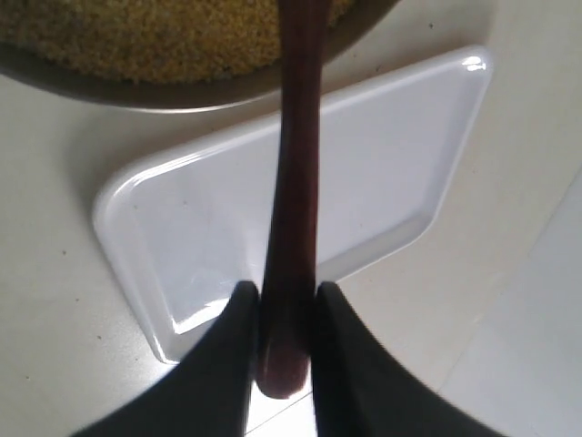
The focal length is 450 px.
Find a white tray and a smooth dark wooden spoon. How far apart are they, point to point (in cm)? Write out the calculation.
White tray: pixel (183, 218), depth ≈ 24.9 cm
Smooth dark wooden spoon: pixel (287, 295), depth ≈ 10.8 cm
Difference across the image ≈ 6.0 cm
Depth difference = 24.9 - 10.8 = 14.1 cm
Straight-line distance = sqrt(difference across the image^2 + depth difference^2) = sqrt(6.0^2 + 14.1^2) = 15.3 cm
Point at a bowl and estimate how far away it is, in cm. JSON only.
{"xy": [21, 66], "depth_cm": 9.9}
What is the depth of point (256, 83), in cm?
13.1
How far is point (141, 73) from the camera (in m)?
0.120
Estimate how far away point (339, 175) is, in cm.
30.3
